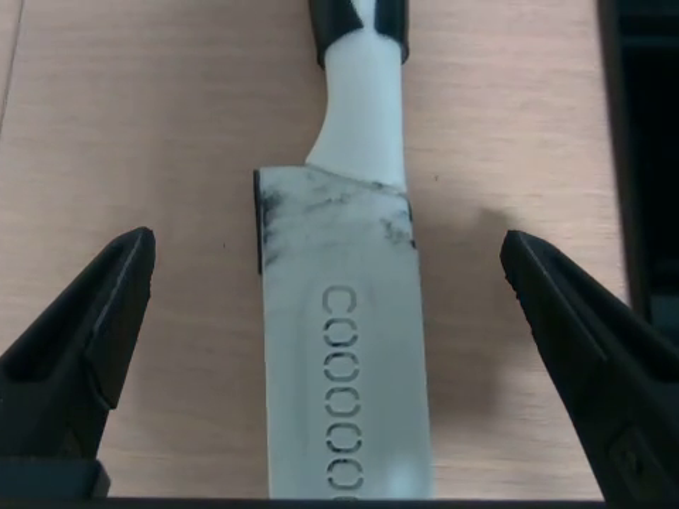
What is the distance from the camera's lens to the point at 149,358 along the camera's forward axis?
140 mm

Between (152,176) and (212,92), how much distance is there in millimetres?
38

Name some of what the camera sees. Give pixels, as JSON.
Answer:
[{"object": "knife", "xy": [343, 354]}]

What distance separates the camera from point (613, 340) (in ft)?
0.29

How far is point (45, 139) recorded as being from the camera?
15.6 centimetres

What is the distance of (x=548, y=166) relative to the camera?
0.17 metres

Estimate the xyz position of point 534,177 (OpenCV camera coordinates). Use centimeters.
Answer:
(6.7, -2.7, 16.6)

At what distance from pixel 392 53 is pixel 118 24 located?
0.10 meters

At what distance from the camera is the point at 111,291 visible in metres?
0.09

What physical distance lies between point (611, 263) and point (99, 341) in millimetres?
154

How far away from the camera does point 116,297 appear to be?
0.302ft

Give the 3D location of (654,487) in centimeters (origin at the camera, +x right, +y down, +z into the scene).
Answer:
(4.9, 3.7, 7.7)

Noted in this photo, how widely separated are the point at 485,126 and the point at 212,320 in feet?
0.38

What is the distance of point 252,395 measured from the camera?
13.9cm

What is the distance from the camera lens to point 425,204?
0.16 metres
